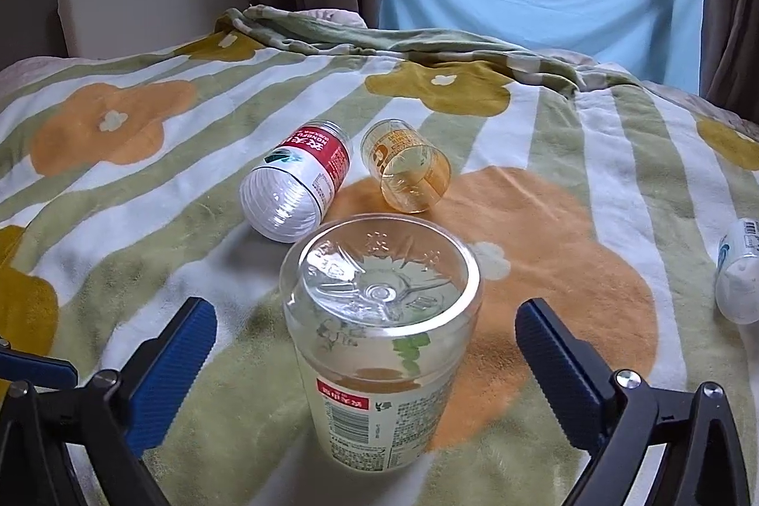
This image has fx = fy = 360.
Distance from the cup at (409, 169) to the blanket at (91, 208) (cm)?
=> ~31 centimetres.
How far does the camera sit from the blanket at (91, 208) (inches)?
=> ~11 inches.
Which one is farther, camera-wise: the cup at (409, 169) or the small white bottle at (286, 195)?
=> The cup.
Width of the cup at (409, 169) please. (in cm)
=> ~5 centimetres.
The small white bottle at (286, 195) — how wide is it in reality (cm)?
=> ~6 centimetres.
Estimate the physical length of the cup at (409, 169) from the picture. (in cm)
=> ~9 centimetres.
